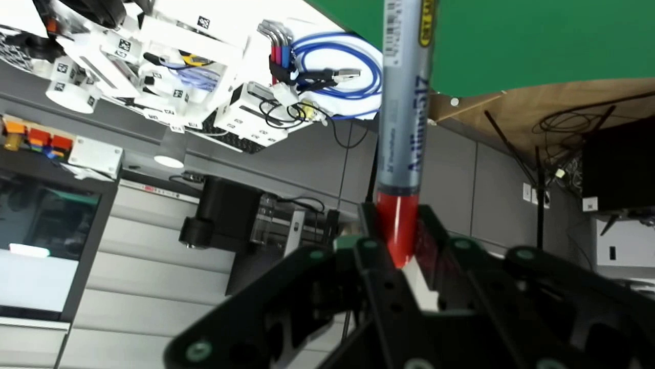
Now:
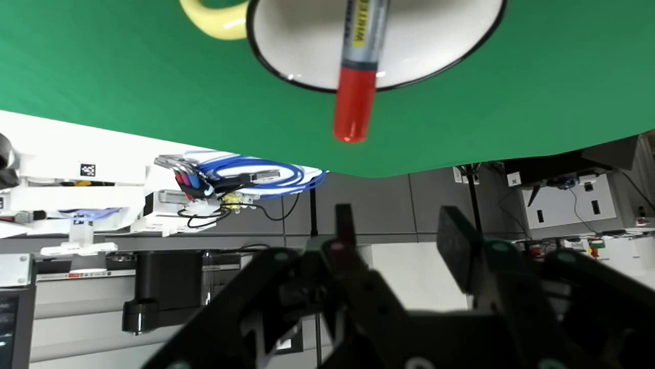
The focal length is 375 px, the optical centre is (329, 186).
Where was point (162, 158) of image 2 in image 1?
[265, 22]
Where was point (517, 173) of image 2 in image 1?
[594, 198]
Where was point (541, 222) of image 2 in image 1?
[612, 260]
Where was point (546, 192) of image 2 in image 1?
[624, 226]
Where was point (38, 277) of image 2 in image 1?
[121, 180]
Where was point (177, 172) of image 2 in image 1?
[273, 43]
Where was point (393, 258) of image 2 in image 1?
hidden
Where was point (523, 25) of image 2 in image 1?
out of view
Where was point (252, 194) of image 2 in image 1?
[325, 110]
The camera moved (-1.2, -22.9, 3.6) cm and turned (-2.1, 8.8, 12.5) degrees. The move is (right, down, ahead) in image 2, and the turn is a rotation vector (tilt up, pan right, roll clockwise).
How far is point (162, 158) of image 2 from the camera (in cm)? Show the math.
Same point in image 1: (265, 22)
Lens distortion: small
With the camera's turn undone = (265, 22) rotated by (2.1, -8.8, -12.5) degrees = (164, 23)
Disparity in y = 23 − 158 = -135 px
Pixels from centre = 23 − 186 = -163 px
Depth = (focal length × move down − pixels from centre × move ahead) / disparity = (375 × (-22.9) − (-163) × 3.6) / (-135) = (-8587.5 − (-586.8)) / (-135) = -8000.7 / (-135) = 59.3 cm
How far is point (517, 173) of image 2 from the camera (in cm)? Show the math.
Same point in image 1: (594, 198)
Lens distortion: small
With the camera's turn undone = (594, 198) rotated by (2.1, -8.8, -12.5) degrees = (512, 137)
Disparity in y = 137 − 173 = -36 px
Pixels from centre = 137 − 186 = -49 px
Depth = (focal length × move down − pixels from centre × move ahead) / disparity = (375 × (-22.9) − (-49) × 3.6) / (-36) = (-8587.5 − (-176.4)) / (-36) = -8411.1 / (-36) = 233.6 cm
